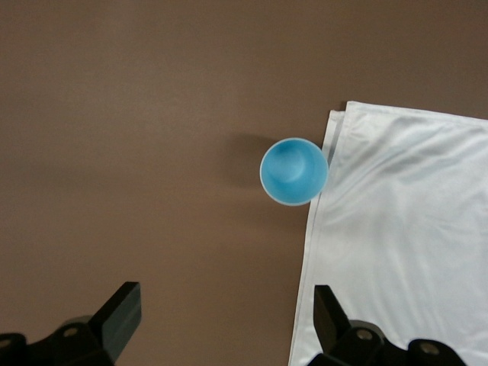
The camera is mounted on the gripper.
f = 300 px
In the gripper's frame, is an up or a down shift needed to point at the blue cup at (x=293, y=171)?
Up
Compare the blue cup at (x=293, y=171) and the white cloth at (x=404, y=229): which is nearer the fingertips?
The blue cup
